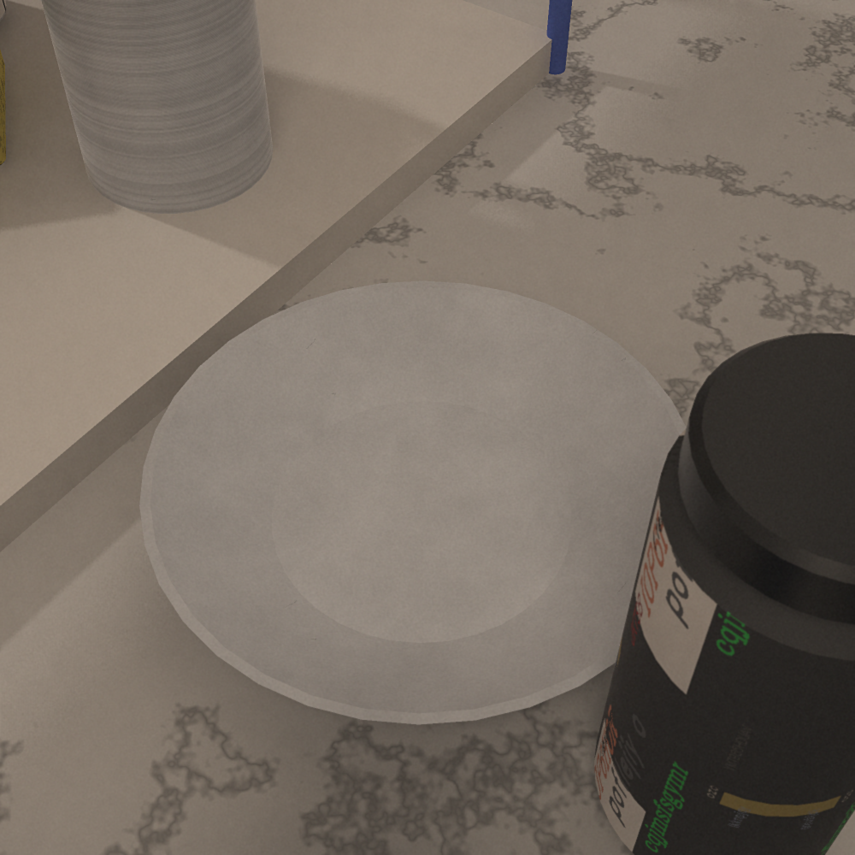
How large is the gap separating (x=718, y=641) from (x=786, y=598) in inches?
0.78

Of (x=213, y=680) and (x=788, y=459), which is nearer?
(x=788, y=459)

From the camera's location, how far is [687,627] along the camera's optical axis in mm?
216

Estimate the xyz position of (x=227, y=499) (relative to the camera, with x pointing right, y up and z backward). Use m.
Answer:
(-0.060, -0.022, -0.354)

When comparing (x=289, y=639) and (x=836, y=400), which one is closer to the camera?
(x=836, y=400)

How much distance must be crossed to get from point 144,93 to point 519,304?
0.470 feet

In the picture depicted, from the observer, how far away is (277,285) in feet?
1.364

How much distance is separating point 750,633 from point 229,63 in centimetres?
28.2

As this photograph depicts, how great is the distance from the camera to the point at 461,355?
39.1 cm

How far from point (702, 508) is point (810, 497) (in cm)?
1.8

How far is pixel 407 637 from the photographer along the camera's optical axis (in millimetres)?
330

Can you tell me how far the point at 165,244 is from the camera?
1.381 feet

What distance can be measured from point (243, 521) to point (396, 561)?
1.86 inches

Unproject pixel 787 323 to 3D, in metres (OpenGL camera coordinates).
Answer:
(0.127, 0.037, -0.419)

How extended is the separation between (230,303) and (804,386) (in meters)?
0.235

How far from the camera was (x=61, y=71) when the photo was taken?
40.8 cm

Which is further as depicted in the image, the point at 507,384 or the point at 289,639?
the point at 507,384

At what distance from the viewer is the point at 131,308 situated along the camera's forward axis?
1.310 feet

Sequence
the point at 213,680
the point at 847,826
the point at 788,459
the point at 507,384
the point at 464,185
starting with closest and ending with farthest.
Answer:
the point at 788,459 < the point at 847,826 < the point at 213,680 < the point at 507,384 < the point at 464,185

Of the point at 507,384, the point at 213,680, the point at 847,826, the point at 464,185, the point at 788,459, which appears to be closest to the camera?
the point at 788,459

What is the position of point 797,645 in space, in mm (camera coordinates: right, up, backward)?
(62, -37, -199)

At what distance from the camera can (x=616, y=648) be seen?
11.97 inches

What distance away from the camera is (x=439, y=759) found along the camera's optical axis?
311 mm
